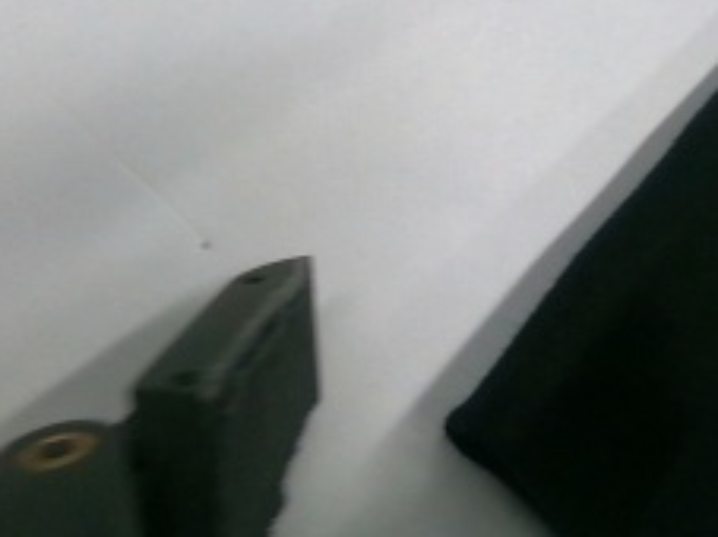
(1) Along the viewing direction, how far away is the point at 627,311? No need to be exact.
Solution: 5 inches.
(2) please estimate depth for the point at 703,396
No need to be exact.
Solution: 5 inches.
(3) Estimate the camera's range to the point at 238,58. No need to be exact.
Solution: 5 inches.
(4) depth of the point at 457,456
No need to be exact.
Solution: 4 inches.
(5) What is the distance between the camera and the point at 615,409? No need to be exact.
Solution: 4 inches.
